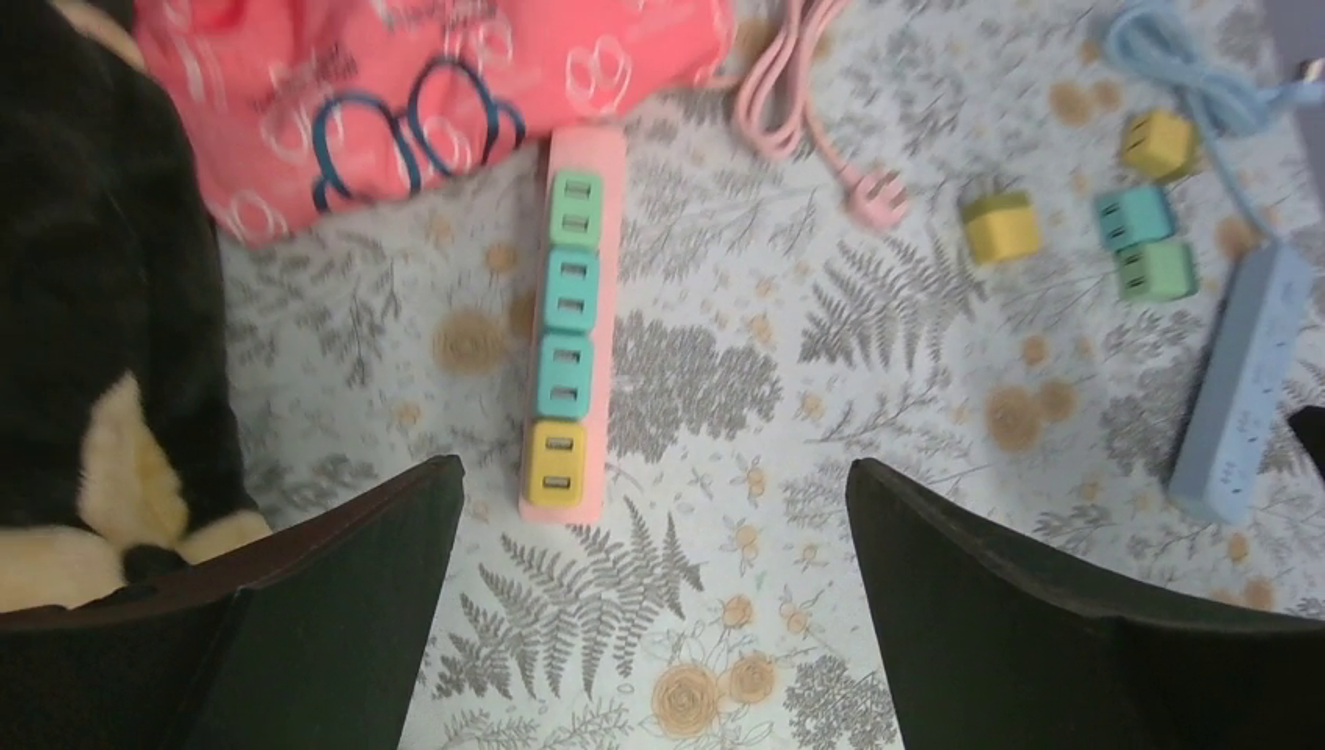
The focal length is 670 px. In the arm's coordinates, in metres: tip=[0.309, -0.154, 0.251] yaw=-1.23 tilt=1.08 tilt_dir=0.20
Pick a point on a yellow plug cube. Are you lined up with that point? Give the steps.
Yellow plug cube: at (553, 491)
Where the gripper would land if lowered straight down: (566, 489)
Error right in the picture: about -0.006 m
Error up in the picture: about 0.000 m
Picture right, in the arm's axes = (cos(yaw), sin(yaw)) = (cos(-1.23), sin(-1.23)) = (0.334, -0.942)
Picture up, in the arm's axes = (-sin(yaw), cos(yaw)) = (0.942, 0.334)
Move = error right * picture right + error up * picture up = -0.006 * (0.334, -0.942) + 0.000 * (0.942, 0.334) = (-0.002, 0.006) m
Target = tip + move = (0.309, -0.154) + (-0.002, 0.006) = (0.307, -0.148) m
Length of the move = sqrt((-0.002)^2 + 0.006^2) = 0.006 m
Lined up (within 0.02 m)? 0.006 < 0.02, so yes
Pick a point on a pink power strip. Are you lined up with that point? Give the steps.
Pink power strip: at (586, 149)
Where the gripper would land if lowered straight down: (566, 489)
Error right in the picture: about 0.010 m
Error up in the picture: about 0.195 m
Picture right, in the arm's axes = (cos(yaw), sin(yaw)) = (cos(-1.23), sin(-1.23)) = (0.334, -0.942)
Picture up, in the arm's axes = (-sin(yaw), cos(yaw)) = (0.942, 0.334)
Move = error right * picture right + error up * picture up = 0.010 * (0.334, -0.942) + 0.195 * (0.942, 0.334) = (0.187, 0.056) m
Target = tip + move = (0.309, -0.154) + (0.187, 0.056) = (0.496, -0.098) m
Length of the move = sqrt(0.187^2 + 0.056^2) = 0.195 m
Lined up (within 0.02 m)? 0.195 >= 0.02, so no
